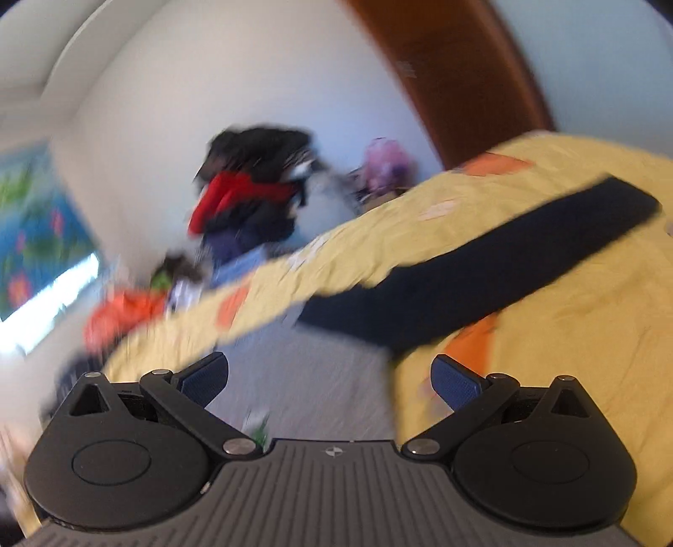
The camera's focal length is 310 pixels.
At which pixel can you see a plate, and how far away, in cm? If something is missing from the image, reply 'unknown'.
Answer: unknown
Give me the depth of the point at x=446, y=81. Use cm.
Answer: 172.2 centimeters.
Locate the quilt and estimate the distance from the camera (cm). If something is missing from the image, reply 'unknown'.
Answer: x=568, y=335, 16.1 centimeters
